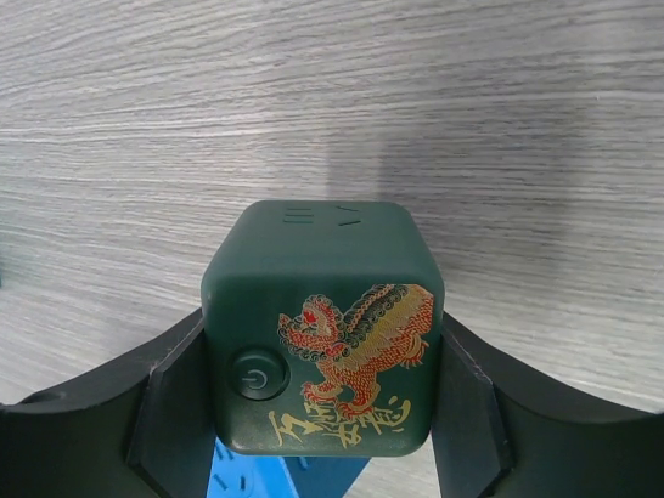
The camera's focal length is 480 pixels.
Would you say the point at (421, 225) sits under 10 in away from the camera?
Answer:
Yes.
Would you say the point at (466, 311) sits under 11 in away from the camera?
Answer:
Yes.
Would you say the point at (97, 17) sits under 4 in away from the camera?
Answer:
No.
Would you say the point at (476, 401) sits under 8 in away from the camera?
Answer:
Yes.
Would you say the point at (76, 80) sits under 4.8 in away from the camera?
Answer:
No.
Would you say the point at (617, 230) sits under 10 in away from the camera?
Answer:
Yes.
